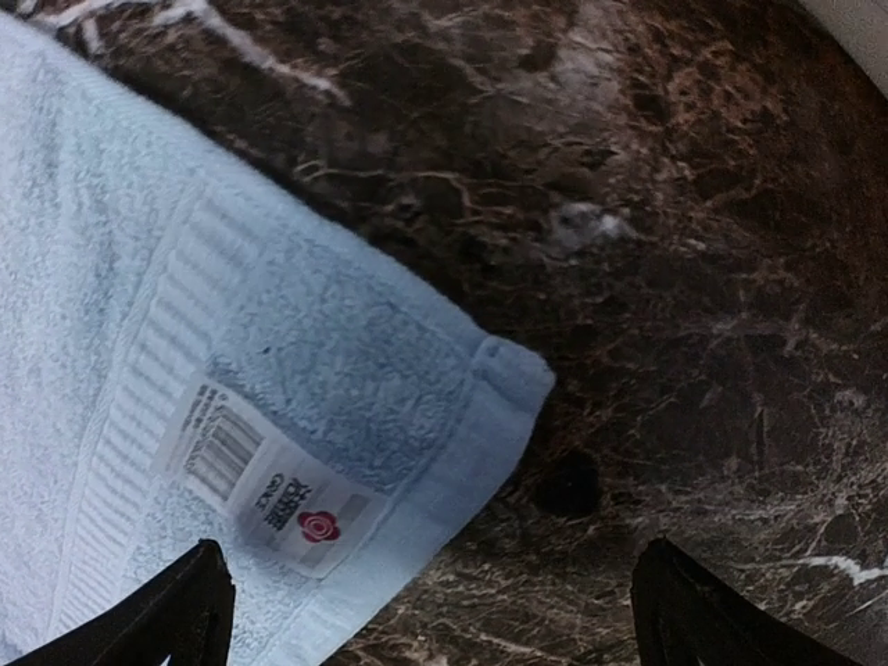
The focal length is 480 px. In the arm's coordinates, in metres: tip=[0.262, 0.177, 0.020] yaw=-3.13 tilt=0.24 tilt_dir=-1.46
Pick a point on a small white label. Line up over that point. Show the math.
Small white label: pixel (292, 505)
Where the gripper would land: (433, 554)
Offset right in the picture ≈ -0.032 m
Offset up in the picture ≈ 0.012 m
Picture right, in the arm's axes = (cos(yaw), sin(yaw)) = (cos(-3.13), sin(-3.13)) = (-1.000, -0.012)
Picture up, in the arm's axes = (-sin(yaw), cos(yaw)) = (0.012, -1.000)
Move = offset right * picture right + offset up * picture up = -0.032 * (-1.000, -0.012) + 0.012 * (0.012, -1.000) = (0.032, -0.012) m
Target = tip + move = (0.262, 0.177) + (0.032, -0.012) = (0.294, 0.165) m
Distance to move = sqrt(0.032^2 + (-0.012)^2) = 0.034 m
Already lined up (within 0.02 m)? 0.034 >= 0.02, so no
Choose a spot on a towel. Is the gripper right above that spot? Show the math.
Towel: pixel (229, 375)
Where the gripper would land: (433, 554)
Offset right in the picture ≈ -0.043 m
Offset up in the picture ≈ 0.042 m
Picture right, in the arm's axes = (cos(yaw), sin(yaw)) = (cos(-3.13), sin(-3.13)) = (-1.000, -0.012)
Picture up, in the arm's axes = (-sin(yaw), cos(yaw)) = (0.012, -1.000)
Move = offset right * picture right + offset up * picture up = -0.043 * (-1.000, -0.012) + 0.042 * (0.012, -1.000) = (0.044, -0.041) m
Target = tip + move = (0.262, 0.177) + (0.044, -0.041) = (0.306, 0.136) m
Distance to move = sqrt(0.044^2 + (-0.041)^2) = 0.060 m
Lined up (within 0.02 m)? 0.060 >= 0.02, so no
